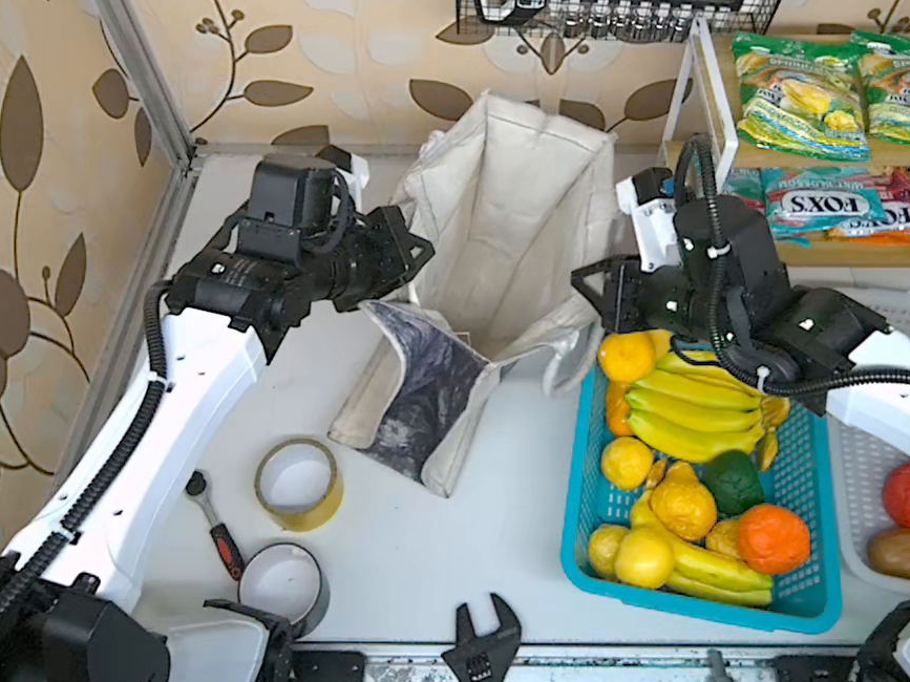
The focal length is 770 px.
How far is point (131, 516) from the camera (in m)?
0.429
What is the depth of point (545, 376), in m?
0.728
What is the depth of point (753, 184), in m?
0.929
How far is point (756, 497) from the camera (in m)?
0.821
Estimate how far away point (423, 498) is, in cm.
86.7
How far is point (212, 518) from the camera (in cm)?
86.3
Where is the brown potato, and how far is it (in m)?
(909, 553), 0.787 m
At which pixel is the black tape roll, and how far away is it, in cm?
(298, 632), 79.5 cm
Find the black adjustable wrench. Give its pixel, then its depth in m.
(475, 657), 0.768 m
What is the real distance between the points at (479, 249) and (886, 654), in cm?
61.1
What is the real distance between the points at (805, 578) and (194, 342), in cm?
62.7
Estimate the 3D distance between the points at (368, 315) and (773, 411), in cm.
46.9
